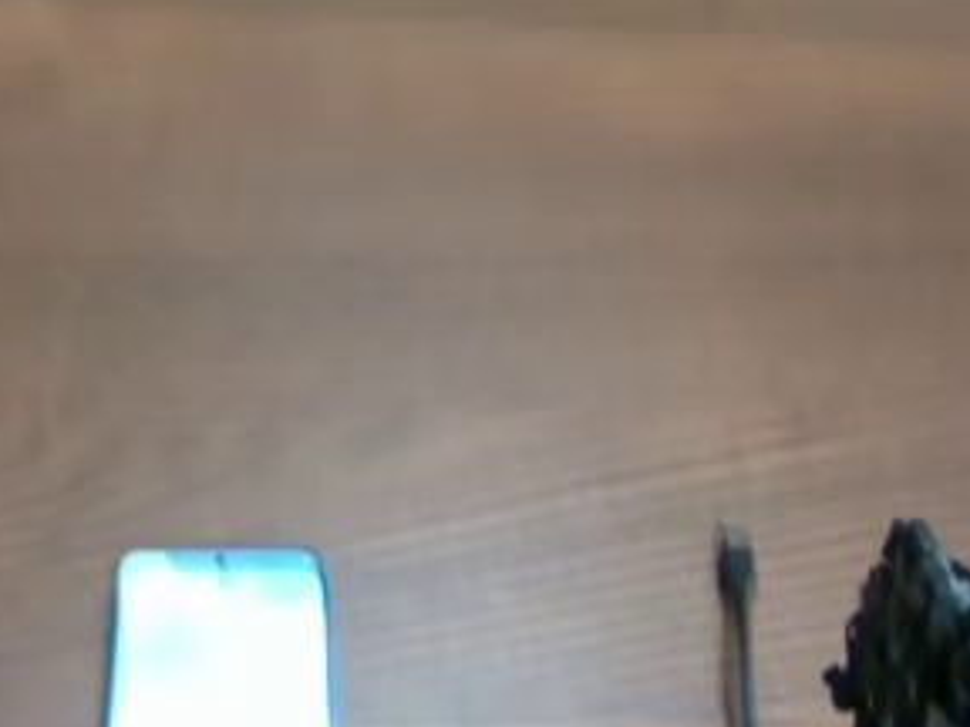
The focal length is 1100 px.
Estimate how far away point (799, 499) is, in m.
0.449
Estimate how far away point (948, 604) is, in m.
0.086
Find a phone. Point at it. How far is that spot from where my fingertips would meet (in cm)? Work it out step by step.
Where the fingertips would meet: pixel (345, 598), depth: about 9.5 cm
Phone: pixel (220, 688), depth: about 36.6 cm
Forward = object depth - fingertip depth = 36.6 - 9.5 = 27.1 cm
Right of the fingertips: about -4.5 cm
Down from the fingertips: about 12.7 cm
Straight-line distance = sqrt(forward^2 + right^2 + down^2) = sqrt(27.1^2 + (-4.5)^2 + 12.7^2) = 30.3 cm
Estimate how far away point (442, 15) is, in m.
0.602
